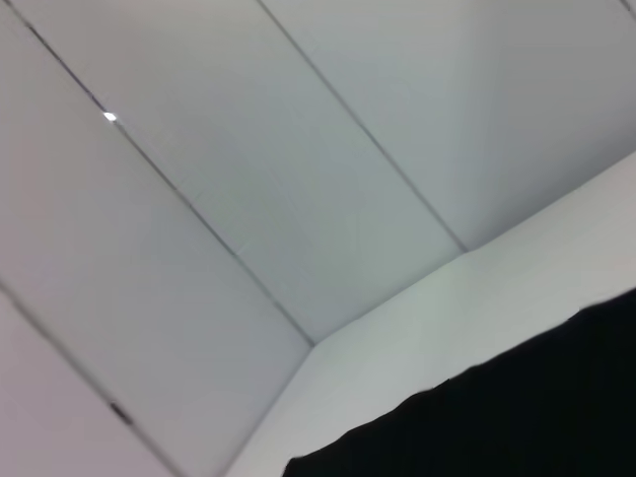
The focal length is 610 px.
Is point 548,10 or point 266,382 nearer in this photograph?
point 548,10

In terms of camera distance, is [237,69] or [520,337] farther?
[237,69]

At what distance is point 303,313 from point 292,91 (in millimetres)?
461

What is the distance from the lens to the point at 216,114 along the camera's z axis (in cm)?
110.6

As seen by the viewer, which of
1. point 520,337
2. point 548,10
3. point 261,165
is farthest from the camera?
point 261,165

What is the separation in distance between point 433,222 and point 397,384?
1.136ft

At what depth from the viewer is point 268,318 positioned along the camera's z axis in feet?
4.07

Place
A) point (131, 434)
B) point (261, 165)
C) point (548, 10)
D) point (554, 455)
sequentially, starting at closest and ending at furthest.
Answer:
1. point (554, 455)
2. point (548, 10)
3. point (131, 434)
4. point (261, 165)

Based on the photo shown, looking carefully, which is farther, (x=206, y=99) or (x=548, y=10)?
(x=206, y=99)

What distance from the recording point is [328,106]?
1018mm

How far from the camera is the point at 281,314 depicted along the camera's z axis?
1.27 metres

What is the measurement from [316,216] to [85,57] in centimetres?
51.9

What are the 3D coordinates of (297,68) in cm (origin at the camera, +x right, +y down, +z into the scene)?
(-3.3, -27.7, 100.6)

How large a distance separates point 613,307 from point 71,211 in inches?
33.83

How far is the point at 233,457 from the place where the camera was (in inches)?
41.53

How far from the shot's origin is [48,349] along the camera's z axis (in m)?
0.94

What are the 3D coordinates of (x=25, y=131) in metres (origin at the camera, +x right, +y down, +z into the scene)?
(-0.501, -0.184, 1.071)

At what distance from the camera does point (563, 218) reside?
2.789 feet

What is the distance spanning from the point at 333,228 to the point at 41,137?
0.54 meters

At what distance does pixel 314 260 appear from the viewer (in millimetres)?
1186

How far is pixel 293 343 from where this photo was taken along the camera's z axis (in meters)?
1.25

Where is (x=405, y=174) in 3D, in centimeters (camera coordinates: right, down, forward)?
(14.6, -10.8, 102.6)

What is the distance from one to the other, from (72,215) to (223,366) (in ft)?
1.22
